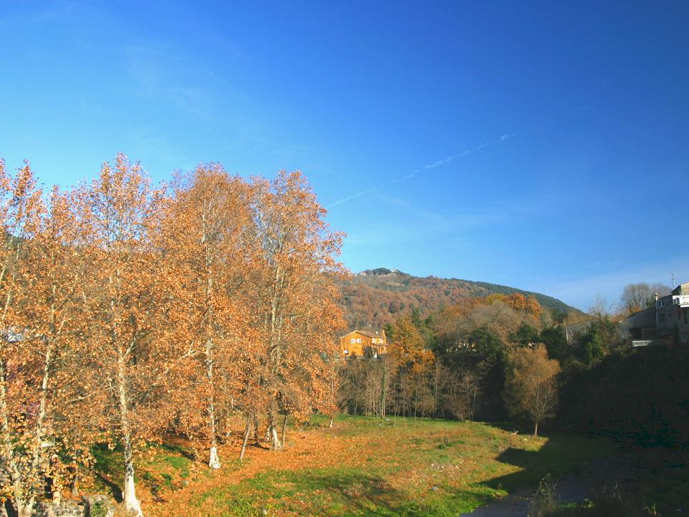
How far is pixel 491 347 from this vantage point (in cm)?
4990

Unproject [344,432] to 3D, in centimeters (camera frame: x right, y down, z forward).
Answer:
(1, 1329, 3560)

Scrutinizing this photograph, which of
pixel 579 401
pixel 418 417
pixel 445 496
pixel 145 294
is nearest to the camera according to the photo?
pixel 145 294

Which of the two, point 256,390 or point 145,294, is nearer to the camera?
point 145,294

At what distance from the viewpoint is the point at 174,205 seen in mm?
17989

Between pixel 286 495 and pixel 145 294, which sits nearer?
pixel 145 294

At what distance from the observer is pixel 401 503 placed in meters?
18.0

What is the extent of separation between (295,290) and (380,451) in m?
10.9

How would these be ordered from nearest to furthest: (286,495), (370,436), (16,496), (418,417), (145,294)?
(16,496), (145,294), (286,495), (370,436), (418,417)

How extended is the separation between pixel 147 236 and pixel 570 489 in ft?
70.4

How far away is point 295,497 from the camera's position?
16.7 m

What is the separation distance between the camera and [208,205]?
2246 cm

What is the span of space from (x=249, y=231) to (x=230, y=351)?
28.6 ft

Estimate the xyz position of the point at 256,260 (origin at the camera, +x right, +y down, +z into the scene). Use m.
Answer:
(-4.57, 0.11, 24.06)

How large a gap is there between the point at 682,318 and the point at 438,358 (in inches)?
978

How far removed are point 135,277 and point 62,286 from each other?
6.59ft

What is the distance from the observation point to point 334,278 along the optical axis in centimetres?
2670

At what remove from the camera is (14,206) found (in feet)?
37.7

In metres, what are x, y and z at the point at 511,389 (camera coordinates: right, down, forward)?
(15.48, 12.12, 43.58)

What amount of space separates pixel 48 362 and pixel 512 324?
5824 centimetres

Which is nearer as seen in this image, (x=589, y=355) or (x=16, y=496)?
(x=16, y=496)

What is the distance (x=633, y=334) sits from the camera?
2172 inches

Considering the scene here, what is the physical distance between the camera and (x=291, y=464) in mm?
22488
